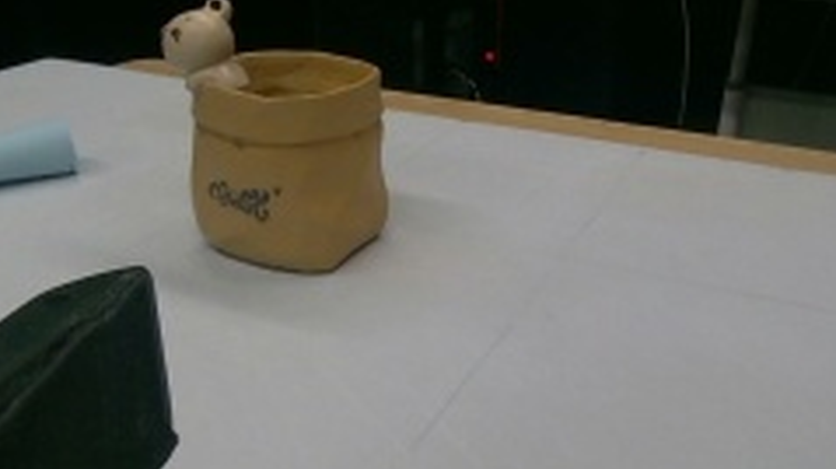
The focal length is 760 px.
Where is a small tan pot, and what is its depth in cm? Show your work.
Position in the image: (288, 159)
Edges: (194, 161), (379, 161)
Apparent span = 379 - 194 = 185 px
True span ≈ 7.6 cm
Distance = focal length * true span / apparent span = 760 * 7.6 / 185 = 31.2 cm
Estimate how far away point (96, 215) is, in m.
0.371
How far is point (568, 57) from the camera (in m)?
1.734
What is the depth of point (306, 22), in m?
1.464
